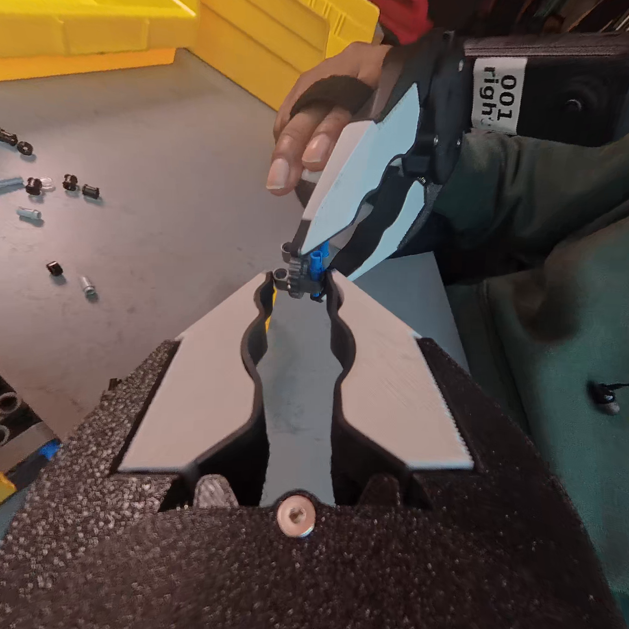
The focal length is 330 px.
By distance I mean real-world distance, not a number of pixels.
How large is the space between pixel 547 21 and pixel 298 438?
5661 millimetres

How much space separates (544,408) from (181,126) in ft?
1.191

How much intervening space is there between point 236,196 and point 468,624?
0.919ft

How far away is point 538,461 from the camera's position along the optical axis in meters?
0.067

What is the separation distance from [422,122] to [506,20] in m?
4.149

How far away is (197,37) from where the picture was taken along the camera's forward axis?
34.9cm

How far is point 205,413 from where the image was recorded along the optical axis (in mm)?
73

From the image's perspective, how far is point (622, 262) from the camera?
0.256 m

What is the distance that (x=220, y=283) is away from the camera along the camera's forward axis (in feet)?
0.713

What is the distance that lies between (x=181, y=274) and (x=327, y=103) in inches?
5.13

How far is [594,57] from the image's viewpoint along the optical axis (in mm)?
147

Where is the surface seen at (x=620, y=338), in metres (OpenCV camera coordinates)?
(0.208, 0.016, 0.231)

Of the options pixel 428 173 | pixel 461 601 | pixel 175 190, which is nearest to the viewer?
pixel 461 601

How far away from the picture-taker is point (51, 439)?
0.112 metres

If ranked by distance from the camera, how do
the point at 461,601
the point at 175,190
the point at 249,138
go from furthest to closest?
the point at 249,138 > the point at 175,190 > the point at 461,601

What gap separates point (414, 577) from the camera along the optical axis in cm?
4.7

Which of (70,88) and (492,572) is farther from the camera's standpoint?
(70,88)

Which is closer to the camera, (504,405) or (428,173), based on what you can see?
(428,173)

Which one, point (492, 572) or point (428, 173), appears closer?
point (492, 572)

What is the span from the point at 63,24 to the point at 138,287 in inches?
7.75

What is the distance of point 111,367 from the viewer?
162 millimetres

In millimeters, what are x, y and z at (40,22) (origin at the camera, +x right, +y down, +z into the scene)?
(-180, -191, 205)

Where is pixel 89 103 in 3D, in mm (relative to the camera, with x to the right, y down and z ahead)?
(-181, -169, 253)
